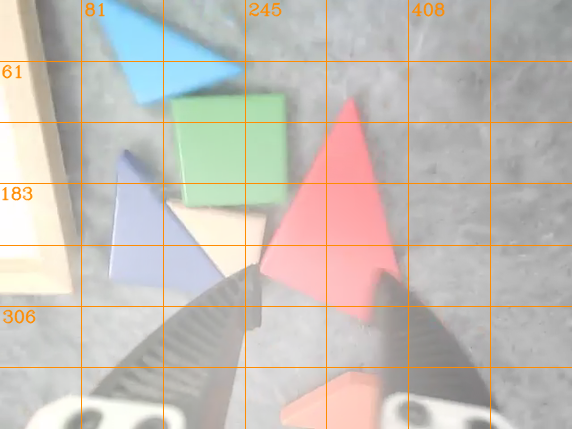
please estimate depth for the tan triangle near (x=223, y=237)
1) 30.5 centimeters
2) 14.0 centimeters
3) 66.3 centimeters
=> 2
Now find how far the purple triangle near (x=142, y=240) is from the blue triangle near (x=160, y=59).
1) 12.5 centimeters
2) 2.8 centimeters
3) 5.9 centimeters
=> 3
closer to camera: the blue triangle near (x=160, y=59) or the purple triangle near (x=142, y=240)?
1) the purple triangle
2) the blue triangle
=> 2
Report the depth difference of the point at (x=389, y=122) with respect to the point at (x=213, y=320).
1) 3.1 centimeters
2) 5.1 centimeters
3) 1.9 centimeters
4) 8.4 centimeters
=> 1
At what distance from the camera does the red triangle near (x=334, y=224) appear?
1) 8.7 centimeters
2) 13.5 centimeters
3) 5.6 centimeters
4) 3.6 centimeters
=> 2
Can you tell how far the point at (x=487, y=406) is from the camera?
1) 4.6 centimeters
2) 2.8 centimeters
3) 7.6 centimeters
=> 3
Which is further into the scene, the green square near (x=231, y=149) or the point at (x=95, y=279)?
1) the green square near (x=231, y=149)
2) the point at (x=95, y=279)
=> 2
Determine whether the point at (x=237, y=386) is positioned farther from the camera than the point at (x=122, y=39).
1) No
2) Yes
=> 2
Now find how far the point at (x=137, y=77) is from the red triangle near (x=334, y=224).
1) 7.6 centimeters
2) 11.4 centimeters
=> 1
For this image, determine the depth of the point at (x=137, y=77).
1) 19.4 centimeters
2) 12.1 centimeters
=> 2
